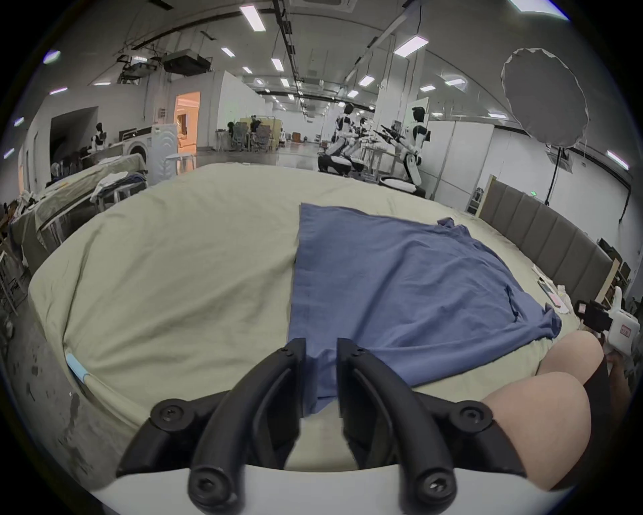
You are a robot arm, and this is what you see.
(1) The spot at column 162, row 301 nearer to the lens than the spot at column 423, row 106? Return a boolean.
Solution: true
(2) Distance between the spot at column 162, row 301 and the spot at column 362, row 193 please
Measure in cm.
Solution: 77.0
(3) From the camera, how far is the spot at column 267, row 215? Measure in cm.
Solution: 40.6
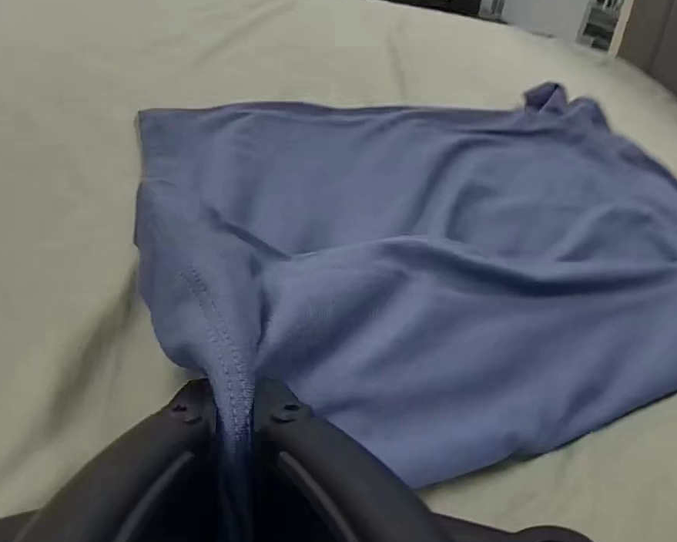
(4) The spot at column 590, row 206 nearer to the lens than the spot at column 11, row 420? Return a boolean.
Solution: false
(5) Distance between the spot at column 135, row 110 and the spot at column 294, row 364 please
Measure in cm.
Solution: 30.2
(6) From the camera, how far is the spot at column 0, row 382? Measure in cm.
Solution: 16.2
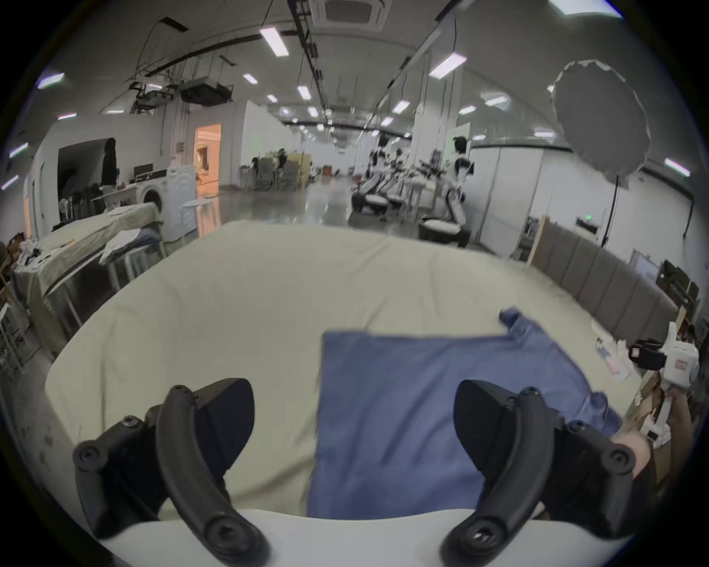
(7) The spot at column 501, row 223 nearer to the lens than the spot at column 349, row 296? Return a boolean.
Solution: false
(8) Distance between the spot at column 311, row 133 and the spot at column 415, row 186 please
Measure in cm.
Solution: 575.9
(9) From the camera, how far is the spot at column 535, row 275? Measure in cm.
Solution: 96.2
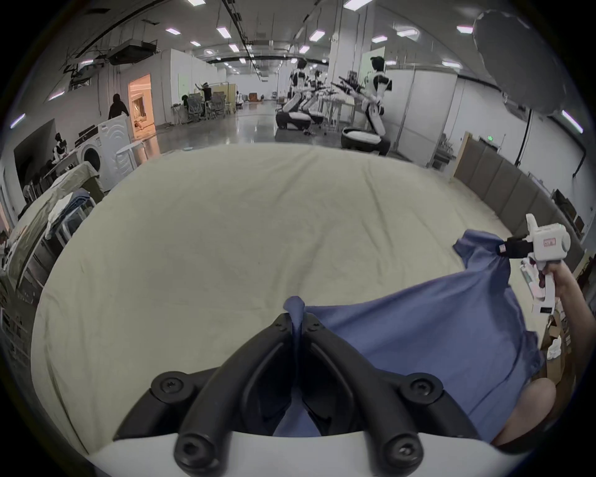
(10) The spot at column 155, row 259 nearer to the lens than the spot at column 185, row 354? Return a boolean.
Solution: false
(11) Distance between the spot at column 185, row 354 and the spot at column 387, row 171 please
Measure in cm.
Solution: 83.2
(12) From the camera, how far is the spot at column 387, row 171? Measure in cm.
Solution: 65.2
